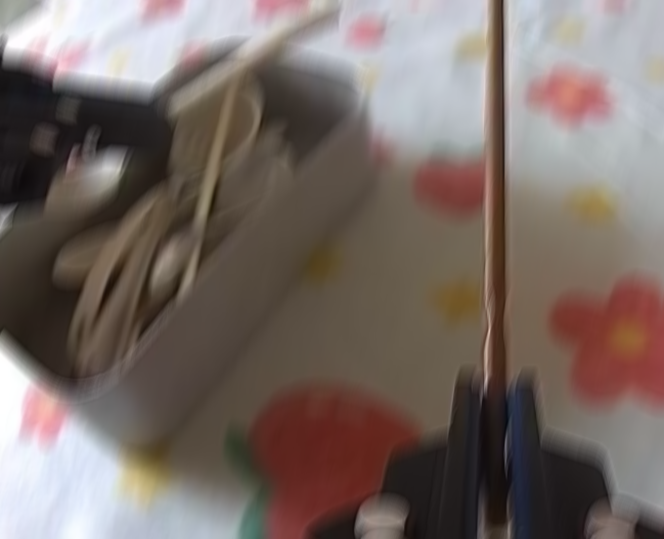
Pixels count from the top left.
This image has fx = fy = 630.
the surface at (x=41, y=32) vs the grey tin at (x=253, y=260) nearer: The grey tin at (x=253, y=260)
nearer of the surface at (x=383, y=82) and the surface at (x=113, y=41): The surface at (x=383, y=82)
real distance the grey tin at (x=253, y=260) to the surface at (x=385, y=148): 128 mm
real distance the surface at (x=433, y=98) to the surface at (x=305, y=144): 87 mm
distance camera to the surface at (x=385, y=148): 354 mm
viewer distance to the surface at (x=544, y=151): 333 mm
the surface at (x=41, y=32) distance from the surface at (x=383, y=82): 394 mm
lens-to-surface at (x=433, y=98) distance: 380 mm
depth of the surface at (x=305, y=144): 361 mm
